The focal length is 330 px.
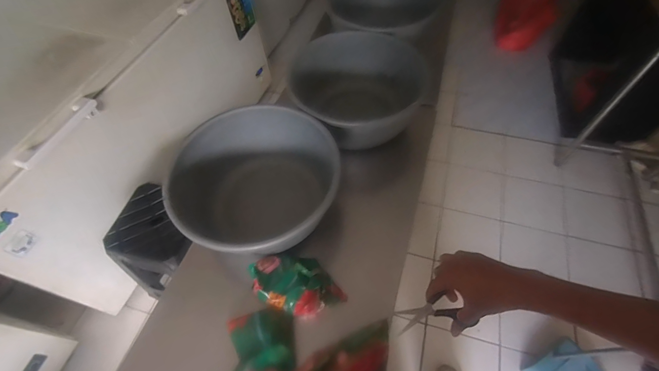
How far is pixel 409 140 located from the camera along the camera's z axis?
94.1cm

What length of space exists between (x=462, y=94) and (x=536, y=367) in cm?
146.5

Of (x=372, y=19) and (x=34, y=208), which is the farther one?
(x=372, y=19)

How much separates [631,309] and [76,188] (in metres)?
1.46

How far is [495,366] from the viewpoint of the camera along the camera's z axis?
1.34 metres

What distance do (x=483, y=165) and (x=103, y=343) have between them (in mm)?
2040

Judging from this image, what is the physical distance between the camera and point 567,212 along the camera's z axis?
170.3cm

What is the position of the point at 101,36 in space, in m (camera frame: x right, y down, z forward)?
(-0.886, -0.578, 1.273)

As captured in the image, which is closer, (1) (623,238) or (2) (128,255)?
(2) (128,255)

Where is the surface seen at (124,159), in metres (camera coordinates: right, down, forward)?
(-0.792, -0.100, 1.266)

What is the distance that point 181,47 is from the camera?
1.44 metres

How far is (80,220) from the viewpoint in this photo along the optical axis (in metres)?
1.19

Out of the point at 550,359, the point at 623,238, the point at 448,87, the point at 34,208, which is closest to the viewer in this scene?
the point at 34,208

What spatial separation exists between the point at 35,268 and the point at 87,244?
0.549ft

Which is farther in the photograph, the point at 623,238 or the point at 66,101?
the point at 623,238

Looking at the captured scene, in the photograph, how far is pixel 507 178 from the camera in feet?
5.81

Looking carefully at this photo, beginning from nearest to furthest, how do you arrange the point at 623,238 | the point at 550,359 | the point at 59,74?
the point at 59,74, the point at 550,359, the point at 623,238

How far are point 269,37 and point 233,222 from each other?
221.6 cm

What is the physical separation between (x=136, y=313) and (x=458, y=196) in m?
1.72

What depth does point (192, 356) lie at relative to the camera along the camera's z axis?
0.69m

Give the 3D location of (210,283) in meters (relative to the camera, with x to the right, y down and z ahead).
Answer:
(-0.283, 0.234, 0.782)

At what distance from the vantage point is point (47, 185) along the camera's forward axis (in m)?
1.05

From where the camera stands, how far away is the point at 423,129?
96.0 cm
